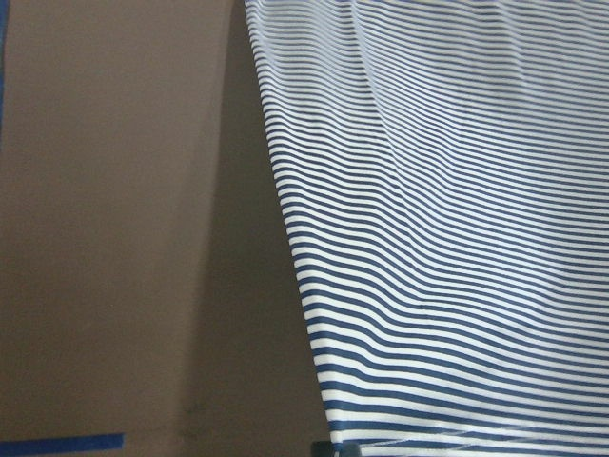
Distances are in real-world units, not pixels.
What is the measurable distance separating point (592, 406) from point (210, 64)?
35.1 cm

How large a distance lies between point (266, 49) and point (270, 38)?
0.014m

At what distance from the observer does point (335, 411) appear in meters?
0.196

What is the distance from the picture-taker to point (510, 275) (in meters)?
0.301

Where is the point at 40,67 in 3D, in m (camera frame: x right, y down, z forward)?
(-0.201, -0.125, 0.335)

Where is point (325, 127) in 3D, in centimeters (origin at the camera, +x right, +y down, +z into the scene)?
(1.5, -7.3, 31.0)

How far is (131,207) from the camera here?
326 mm

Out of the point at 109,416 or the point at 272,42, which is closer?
the point at 109,416

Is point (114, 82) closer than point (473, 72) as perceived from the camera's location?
Yes

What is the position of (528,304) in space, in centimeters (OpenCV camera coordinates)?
(14.8, 4.8, 29.3)

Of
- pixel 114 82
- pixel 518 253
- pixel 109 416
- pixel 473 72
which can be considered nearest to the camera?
pixel 109 416

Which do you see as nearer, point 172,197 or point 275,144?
point 275,144

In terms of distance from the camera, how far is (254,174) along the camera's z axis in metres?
0.338

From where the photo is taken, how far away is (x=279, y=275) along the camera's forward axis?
1.065 feet

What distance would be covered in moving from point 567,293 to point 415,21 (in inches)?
10.18

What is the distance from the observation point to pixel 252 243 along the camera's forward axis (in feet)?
1.077

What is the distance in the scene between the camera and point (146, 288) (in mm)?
313

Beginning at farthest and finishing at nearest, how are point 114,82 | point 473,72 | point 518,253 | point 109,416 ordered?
point 473,72
point 114,82
point 518,253
point 109,416

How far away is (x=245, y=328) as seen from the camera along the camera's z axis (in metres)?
0.314

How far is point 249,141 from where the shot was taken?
0.343 metres

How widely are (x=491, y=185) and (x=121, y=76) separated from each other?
0.298 m

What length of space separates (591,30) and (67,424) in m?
0.538

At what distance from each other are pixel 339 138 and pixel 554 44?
25.0cm
